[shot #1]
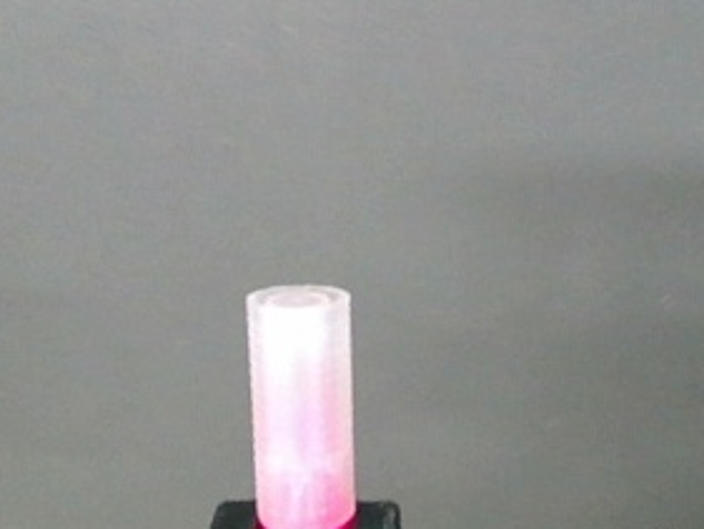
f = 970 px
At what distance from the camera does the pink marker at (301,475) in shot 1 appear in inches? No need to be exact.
6
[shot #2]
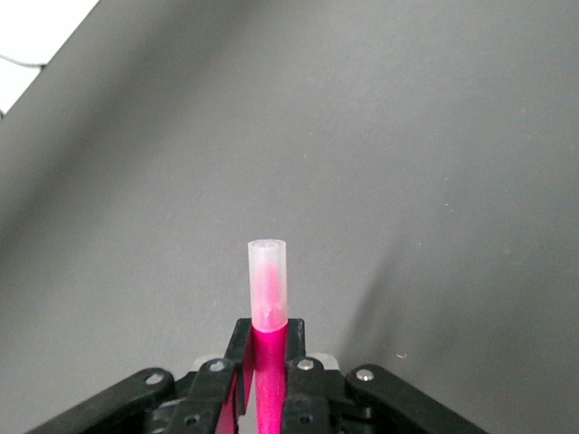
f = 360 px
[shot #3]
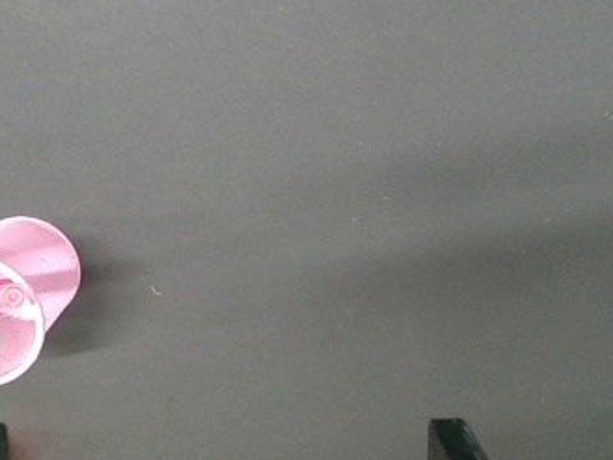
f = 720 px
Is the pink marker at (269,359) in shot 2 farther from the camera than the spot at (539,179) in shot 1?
no
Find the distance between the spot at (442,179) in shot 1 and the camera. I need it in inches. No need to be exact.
18
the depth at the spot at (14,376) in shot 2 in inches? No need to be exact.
14
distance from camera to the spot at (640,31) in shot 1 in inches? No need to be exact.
17
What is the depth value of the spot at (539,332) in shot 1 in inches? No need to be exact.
18
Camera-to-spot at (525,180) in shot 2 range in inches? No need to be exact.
14
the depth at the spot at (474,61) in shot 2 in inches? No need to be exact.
16
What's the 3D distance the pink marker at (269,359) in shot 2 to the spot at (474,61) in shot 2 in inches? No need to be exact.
16
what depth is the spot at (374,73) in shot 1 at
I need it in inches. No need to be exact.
17
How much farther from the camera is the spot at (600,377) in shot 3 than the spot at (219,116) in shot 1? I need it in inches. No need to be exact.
4
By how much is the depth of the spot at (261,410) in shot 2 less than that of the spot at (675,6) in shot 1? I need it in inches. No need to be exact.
10
